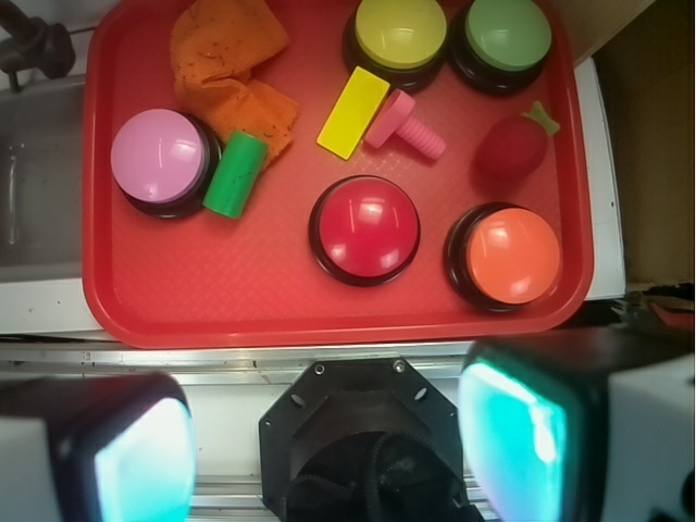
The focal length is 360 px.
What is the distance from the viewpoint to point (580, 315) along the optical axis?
29.7 centimetres

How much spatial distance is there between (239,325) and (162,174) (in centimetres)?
12.7

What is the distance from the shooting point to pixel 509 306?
270 millimetres

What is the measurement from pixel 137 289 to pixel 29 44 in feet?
0.706

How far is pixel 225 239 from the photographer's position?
287 mm

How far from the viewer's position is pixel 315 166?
0.953 feet

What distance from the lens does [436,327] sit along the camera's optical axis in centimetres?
27.8

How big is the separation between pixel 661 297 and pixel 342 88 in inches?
12.53

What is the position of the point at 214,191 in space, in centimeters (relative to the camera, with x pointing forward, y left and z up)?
(26.6, 8.6, 5.5)

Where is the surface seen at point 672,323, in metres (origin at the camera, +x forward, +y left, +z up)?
(0.265, -0.279, -0.047)

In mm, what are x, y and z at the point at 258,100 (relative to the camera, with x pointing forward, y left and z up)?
(278, 57, 130)

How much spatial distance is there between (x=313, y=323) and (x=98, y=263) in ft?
0.580

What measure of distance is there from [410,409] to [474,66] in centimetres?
27.4

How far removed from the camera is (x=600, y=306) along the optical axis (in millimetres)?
298

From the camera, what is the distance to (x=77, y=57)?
0.293 m

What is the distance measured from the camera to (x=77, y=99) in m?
0.292

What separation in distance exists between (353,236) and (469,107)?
15.4 cm

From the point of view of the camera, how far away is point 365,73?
26.8 cm
